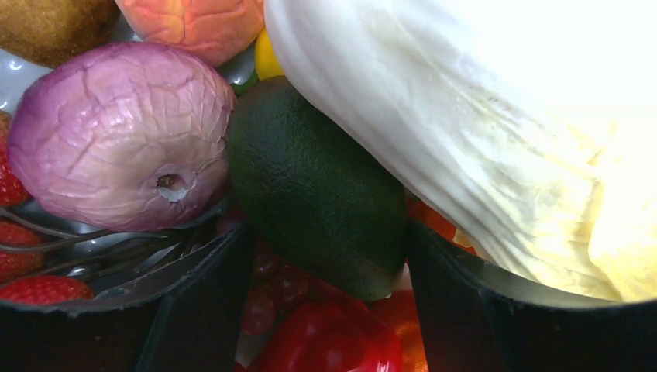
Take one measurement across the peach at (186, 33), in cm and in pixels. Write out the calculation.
True span ≈ 4.7 cm
Edges: (135, 33), (259, 33)
Apparent span = 259 - 135 = 124 px
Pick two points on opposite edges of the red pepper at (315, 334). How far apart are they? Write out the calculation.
True span ≈ 5.3 cm
Edges: (273, 334), (395, 334)
Apparent span = 395 - 273 = 122 px
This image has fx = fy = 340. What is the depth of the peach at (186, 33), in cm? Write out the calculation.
Depth = focal length * true span / apparent span = 340 * 4.7 / 124 = 12.9 cm
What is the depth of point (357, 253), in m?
0.116
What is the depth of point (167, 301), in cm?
7.3
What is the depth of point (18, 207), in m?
0.123
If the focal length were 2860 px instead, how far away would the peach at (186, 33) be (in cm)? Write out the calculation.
Depth = focal length * true span / apparent span = 2860 * 4.7 / 124 = 108.4 cm
